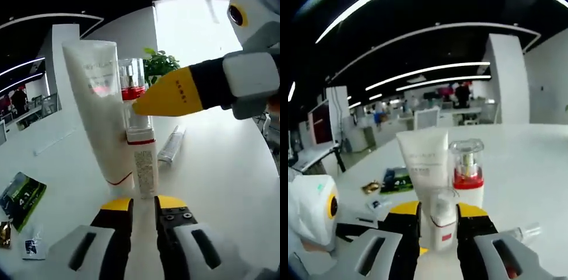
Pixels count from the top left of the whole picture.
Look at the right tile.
**Question:** Need depth of the tube at <424, 160> from the camera. (in m)
**Answer:** Around 0.14 m

**Question:** Looking at this photo, what's the depth of point <381, 178> (m)?
**Answer:** Around 0.41 m

**Question:** Q: distance between the tube at <424, 160> and point <421, 77> (m)?
**Answer:** Around 4.06 m

**Question:** Give the depth of point <468, 94> relative to the camera. (in m)
**Answer:** Around 3.43 m

